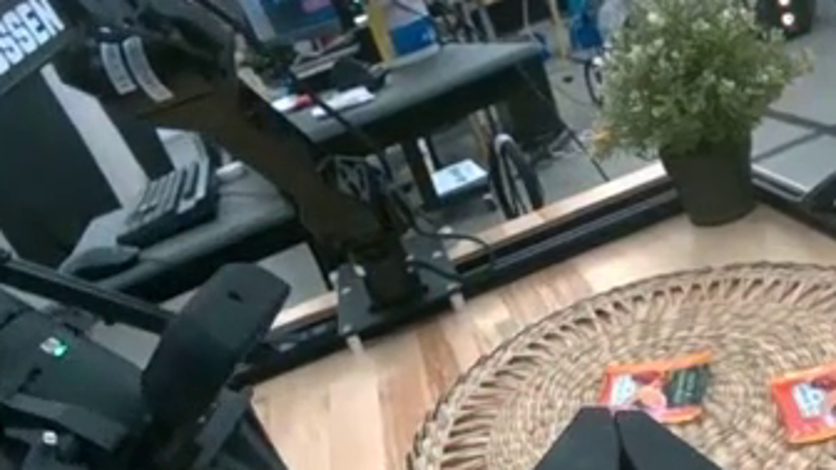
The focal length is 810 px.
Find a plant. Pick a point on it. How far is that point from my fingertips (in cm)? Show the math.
Where the fingertips would meet: at (612, 437), depth ≈ 10.9 cm
Plant: at (700, 68), depth ≈ 67.2 cm
Ahead = object depth - fingertip depth = 67.2 - 10.9 = 56.3 cm
Right of the fingertips ≈ 12.8 cm
Down from the fingertips ≈ -21.1 cm
Straight-line distance = √(ahead² + right² + down²) = √(56.3² + 12.8² + (-21.1)²) = 61.5 cm
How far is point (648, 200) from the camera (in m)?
0.866
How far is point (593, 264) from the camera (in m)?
0.788
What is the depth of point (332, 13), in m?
1.206
